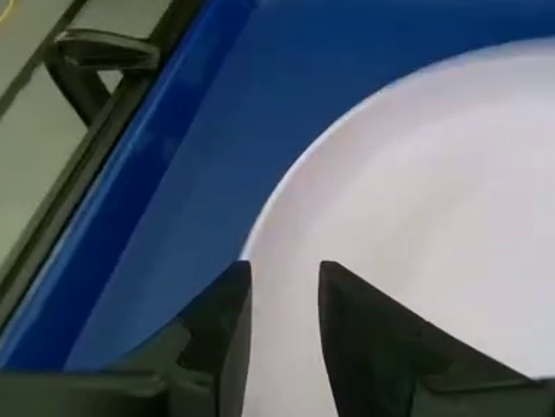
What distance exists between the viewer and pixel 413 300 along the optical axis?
0.173 meters

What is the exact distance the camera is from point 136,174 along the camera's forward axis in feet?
0.745

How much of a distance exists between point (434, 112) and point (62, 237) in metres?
0.164

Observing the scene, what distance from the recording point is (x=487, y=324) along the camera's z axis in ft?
0.552

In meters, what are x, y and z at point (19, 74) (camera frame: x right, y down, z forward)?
(-1.130, -0.584, 1.917)

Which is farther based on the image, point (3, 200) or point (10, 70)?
point (10, 70)

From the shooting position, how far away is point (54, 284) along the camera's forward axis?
0.620 feet

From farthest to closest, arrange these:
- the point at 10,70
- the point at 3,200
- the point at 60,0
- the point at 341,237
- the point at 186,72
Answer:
the point at 60,0 → the point at 10,70 → the point at 3,200 → the point at 186,72 → the point at 341,237

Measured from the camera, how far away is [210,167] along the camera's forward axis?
0.235 metres

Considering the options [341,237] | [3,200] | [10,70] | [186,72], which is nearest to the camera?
[341,237]

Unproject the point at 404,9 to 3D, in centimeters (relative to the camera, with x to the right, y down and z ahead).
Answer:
(7.3, -11.6, 27.2)

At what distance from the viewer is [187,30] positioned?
0.263 metres

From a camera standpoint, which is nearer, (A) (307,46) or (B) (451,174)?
(B) (451,174)

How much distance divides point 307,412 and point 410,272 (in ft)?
0.207

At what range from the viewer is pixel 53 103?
5.847 ft

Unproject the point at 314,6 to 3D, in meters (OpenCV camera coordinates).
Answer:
(0.022, -0.125, 0.286)

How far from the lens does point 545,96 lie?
183 mm

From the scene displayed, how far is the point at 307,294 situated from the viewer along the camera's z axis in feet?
0.540

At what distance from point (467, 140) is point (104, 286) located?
16.7 cm

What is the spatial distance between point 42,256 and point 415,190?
158 millimetres

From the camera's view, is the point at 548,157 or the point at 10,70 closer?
the point at 548,157

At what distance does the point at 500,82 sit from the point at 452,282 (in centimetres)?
7.8

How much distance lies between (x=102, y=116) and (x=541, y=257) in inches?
8.18
